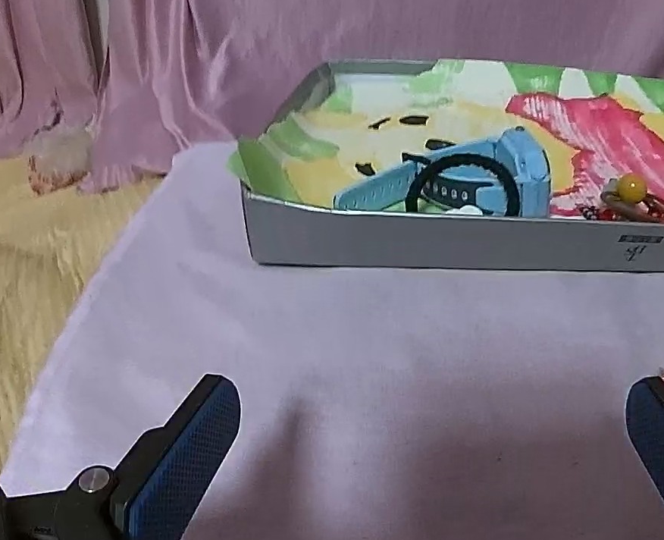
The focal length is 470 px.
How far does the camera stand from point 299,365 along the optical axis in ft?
0.566

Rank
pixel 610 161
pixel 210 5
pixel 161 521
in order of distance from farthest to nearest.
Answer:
pixel 210 5
pixel 610 161
pixel 161 521

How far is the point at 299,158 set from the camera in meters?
0.278

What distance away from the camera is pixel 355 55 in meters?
0.891

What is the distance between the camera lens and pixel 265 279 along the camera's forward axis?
212 millimetres

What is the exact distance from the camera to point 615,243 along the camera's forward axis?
0.591 feet

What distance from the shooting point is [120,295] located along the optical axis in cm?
20.8

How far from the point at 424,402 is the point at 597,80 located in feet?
1.175

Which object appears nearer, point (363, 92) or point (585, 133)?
point (585, 133)

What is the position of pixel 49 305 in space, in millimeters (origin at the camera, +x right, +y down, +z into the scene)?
(-429, 56, 606)

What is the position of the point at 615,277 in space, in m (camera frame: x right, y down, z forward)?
(0.134, 0.005, 0.193)

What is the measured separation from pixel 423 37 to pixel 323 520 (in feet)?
3.122

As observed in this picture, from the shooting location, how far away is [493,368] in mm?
163

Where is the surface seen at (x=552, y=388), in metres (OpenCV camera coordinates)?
(0.078, 0.044, 0.152)

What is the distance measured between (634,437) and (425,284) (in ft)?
0.397

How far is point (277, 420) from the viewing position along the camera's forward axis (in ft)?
0.505

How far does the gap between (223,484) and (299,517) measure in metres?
0.027

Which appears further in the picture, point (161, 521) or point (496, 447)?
point (496, 447)

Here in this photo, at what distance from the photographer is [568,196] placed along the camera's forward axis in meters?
0.249

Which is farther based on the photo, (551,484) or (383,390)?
(383,390)

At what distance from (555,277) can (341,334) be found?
0.102 metres

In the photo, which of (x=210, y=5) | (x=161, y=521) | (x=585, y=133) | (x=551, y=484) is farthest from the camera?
(x=210, y=5)
